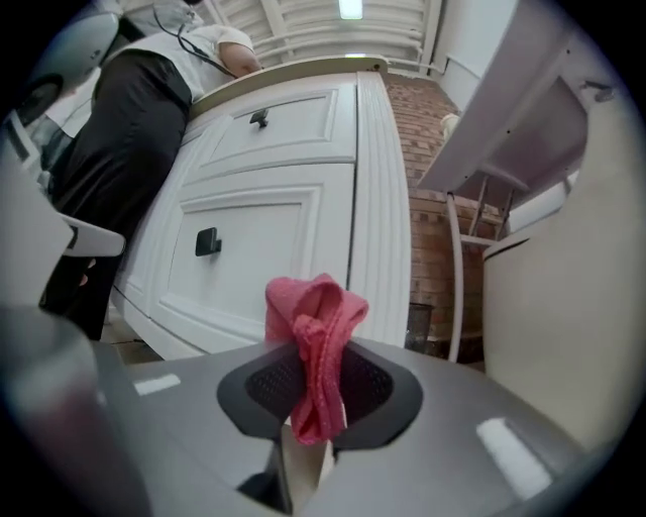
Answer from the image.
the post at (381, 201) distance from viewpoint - 13.7 centimetres
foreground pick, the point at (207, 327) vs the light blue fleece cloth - light blue fleece cloth not found
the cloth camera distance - 8.6 centimetres
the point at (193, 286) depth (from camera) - 15.6 centimetres
